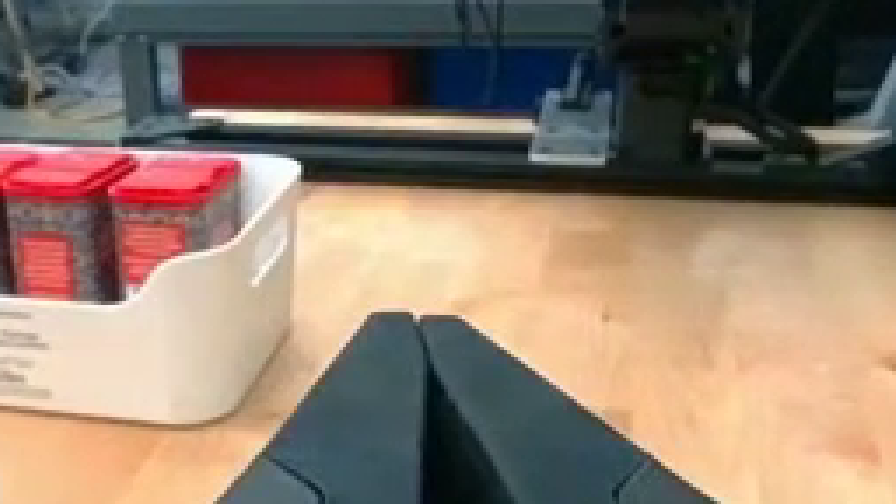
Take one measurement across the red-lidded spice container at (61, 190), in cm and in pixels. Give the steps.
Actual span ≈ 4.9 cm
Edge pixels: (12, 225), (113, 225)
Span in pixels = 113 − 12 = 101 px
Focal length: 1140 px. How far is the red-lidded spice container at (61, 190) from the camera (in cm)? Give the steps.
Depth = focal length × actual span / span in pixels = 1140 × 4.9 / 101 = 55.3 cm
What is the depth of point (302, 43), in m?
2.635
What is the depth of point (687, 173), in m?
0.737
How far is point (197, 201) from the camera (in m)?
0.519
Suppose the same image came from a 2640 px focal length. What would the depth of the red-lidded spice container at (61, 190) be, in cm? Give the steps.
Depth = focal length × actual span / span in pixels = 2640 × 4.9 / 101 = 128.1 cm
